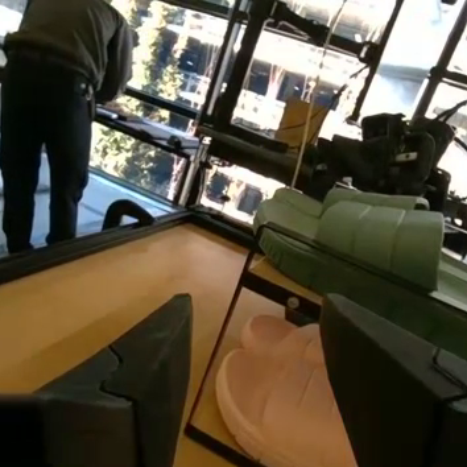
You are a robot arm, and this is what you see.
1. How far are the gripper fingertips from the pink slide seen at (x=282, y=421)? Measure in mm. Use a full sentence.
Distance from the claw tips to the pink slide seen at (x=282, y=421) is estimated at 288 millimetres.
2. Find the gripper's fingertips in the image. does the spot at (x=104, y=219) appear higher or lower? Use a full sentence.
The spot at (x=104, y=219) is higher in the image.
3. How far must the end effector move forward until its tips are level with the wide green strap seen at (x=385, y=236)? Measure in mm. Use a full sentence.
In the gripper's forward direction, the gap from the tips to the wide green strap seen at (x=385, y=236) measures 133 millimetres.
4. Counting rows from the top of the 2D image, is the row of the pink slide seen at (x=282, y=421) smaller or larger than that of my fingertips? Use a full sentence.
The row number is larger for the pink slide seen at (x=282, y=421).
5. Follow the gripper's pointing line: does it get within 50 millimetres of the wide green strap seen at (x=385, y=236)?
Nope.
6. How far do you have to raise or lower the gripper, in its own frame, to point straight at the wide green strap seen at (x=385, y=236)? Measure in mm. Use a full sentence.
For the arm to point straight at the wide green strap seen at (x=385, y=236), its up/down shift in the tool frame is 25 millimetres down.
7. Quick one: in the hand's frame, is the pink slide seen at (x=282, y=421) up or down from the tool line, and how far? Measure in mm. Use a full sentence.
The up/down offset of the pink slide seen at (x=282, y=421) from the tool axis, in the end effector's frame, is 210 millimetres down.
